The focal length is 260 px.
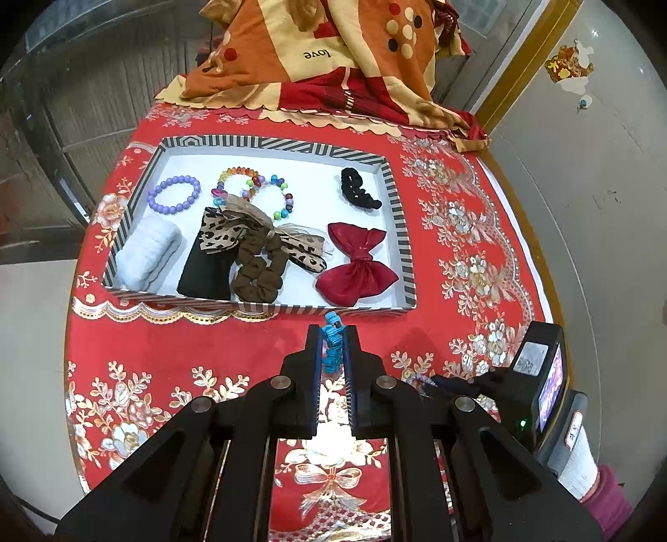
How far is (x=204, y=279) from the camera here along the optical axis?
222 millimetres

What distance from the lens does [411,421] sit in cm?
5.9

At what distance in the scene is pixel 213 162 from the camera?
31.3 centimetres

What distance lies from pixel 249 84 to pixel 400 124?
32.3cm

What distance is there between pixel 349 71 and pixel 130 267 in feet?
1.753

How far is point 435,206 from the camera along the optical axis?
389 mm

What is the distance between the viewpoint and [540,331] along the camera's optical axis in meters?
0.145

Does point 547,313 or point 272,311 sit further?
point 547,313

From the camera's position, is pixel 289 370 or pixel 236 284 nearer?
pixel 289 370

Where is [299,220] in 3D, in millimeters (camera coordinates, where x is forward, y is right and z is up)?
(306, -37, 63)

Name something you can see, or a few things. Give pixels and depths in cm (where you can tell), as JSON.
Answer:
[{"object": "chunky multicoloured bead bracelet", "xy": [332, 342]}, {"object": "red floral tablecloth", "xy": [200, 346], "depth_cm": 22.3}, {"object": "striped shallow tray", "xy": [399, 233], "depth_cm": 30.4}]

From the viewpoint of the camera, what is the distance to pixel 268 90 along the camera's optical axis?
378 millimetres

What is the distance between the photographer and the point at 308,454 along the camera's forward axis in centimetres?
20.5

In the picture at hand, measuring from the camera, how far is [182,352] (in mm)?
216

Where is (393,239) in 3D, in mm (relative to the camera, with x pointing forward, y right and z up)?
(313, 79, 42)

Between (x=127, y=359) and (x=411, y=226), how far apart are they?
39.7 cm

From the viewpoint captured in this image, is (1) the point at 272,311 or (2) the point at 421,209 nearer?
(1) the point at 272,311

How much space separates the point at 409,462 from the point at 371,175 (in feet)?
1.246
